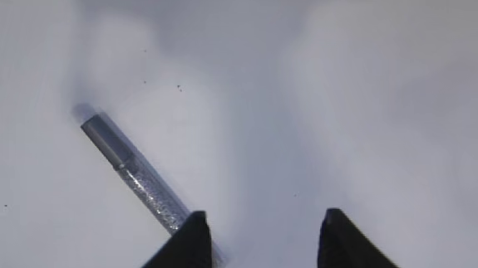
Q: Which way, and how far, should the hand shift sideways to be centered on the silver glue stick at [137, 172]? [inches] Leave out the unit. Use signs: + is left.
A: +3
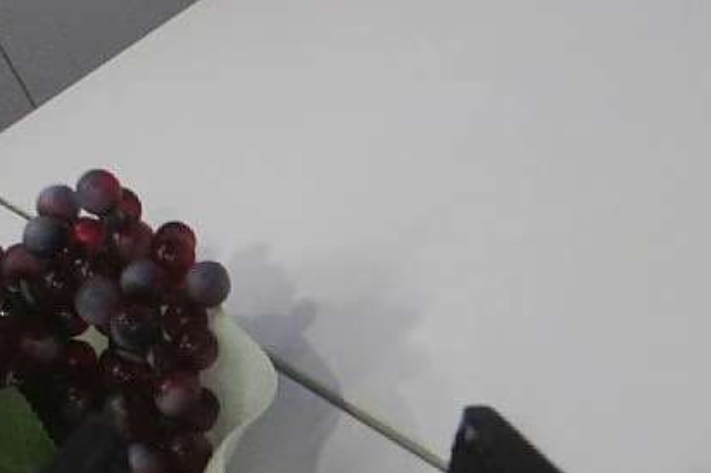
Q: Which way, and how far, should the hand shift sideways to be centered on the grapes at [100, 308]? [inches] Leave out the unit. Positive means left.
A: +3
